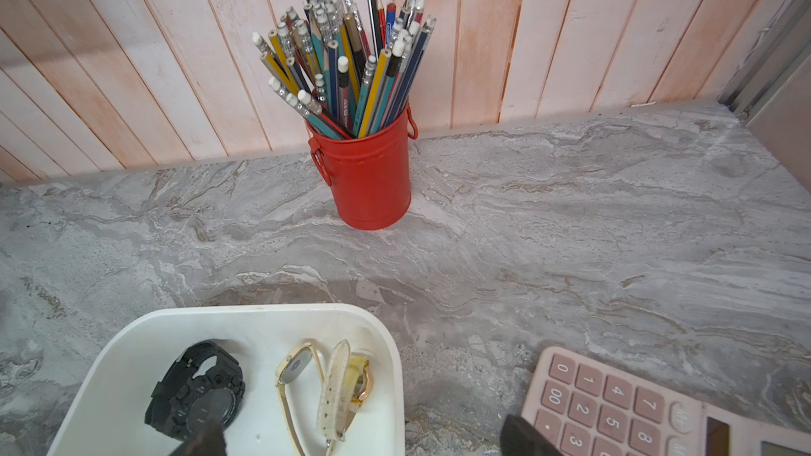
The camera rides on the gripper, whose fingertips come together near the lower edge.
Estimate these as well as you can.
Input: Fingertips: closer than 20in to the pink calculator near [659, 442]? Answer yes or no.
Output: Yes.
